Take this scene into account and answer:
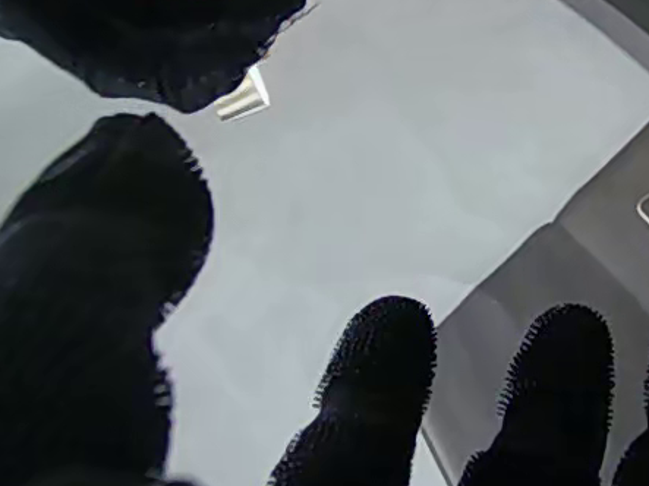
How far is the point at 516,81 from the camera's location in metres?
0.645

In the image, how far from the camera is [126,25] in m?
0.269

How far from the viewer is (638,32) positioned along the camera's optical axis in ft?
1.964

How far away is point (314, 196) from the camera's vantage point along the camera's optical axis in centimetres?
71.5

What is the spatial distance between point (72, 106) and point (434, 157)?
20.18 inches

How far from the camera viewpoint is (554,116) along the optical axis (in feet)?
1.989

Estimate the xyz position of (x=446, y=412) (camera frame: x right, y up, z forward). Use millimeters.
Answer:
(87, -117, 563)

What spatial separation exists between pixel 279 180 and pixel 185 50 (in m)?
0.478

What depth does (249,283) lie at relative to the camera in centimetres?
71.6

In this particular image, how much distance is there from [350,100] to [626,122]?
0.889 feet

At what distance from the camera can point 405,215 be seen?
64.6 cm

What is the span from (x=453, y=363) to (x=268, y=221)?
0.238 m

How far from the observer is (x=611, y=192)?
550 millimetres

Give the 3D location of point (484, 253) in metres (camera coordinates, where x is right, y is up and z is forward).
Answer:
(0.121, -0.008, 0.590)

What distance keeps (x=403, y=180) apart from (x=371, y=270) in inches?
3.17

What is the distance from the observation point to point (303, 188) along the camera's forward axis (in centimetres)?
72.6

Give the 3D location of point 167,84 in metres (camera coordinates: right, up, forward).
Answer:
(-0.050, 0.053, 0.272)
